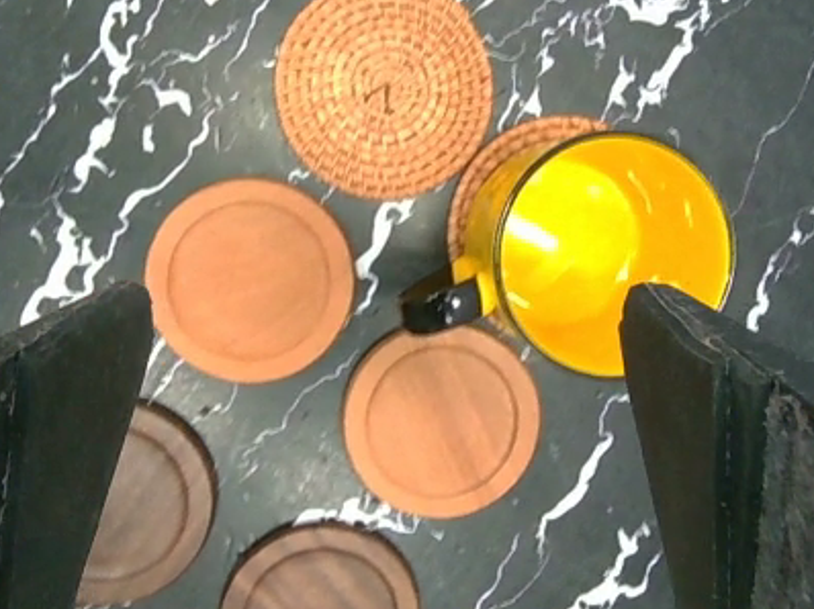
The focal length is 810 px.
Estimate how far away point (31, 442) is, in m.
0.100
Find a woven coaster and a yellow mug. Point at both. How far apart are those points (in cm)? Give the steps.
Woven coaster: at (383, 70), depth ≈ 35.5 cm
Yellow mug: at (588, 217), depth ≈ 36.2 cm
Difference in the image plane ≈ 11.2 cm
Depth difference = 36.2 − 35.5 = 0.7 cm
Total distance = √(difference in the image plane² + depth difference²) = √(11.2² + 0.7²) = 11.2 cm
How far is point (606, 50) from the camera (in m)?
0.373
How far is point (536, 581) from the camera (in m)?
0.377
